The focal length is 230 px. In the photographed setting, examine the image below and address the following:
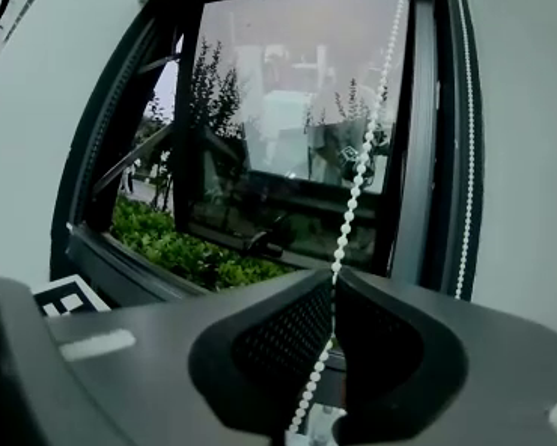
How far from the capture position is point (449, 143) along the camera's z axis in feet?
0.643

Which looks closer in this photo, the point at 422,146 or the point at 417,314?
the point at 417,314

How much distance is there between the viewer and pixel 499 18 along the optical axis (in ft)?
0.321

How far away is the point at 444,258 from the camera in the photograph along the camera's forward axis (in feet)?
0.606

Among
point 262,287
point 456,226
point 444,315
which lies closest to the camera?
point 444,315

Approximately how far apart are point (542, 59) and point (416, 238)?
212 millimetres

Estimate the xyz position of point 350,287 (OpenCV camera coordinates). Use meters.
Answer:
(0.030, 0.029, 0.098)

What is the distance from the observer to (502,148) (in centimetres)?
13.3

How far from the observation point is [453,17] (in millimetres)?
166

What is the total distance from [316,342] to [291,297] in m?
0.038

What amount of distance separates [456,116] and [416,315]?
0.769ft

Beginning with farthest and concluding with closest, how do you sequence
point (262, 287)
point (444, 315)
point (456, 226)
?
point (456, 226) → point (262, 287) → point (444, 315)

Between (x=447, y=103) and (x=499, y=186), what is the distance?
134mm

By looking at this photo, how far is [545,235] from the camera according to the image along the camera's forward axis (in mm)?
82

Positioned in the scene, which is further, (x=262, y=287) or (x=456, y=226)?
(x=456, y=226)

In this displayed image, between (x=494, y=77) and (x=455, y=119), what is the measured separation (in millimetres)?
65

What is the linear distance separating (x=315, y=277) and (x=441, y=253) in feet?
0.557

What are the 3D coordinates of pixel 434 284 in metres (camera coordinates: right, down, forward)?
(0.154, 0.072, 0.202)

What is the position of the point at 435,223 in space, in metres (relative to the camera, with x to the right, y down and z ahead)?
(0.174, 0.009, 0.219)

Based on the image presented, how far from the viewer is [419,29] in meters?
0.219

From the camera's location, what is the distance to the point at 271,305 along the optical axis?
80mm

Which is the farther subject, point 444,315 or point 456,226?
point 456,226

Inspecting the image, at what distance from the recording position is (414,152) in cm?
22.8
